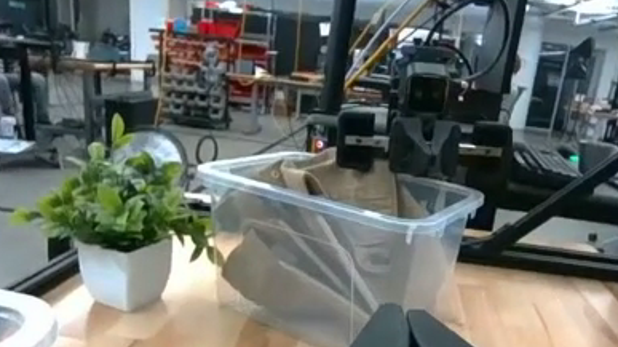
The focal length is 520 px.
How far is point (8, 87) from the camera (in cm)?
400.9
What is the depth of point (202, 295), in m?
0.640
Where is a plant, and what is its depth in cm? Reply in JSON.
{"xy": [115, 208], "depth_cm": 50.3}
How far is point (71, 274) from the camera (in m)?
0.642
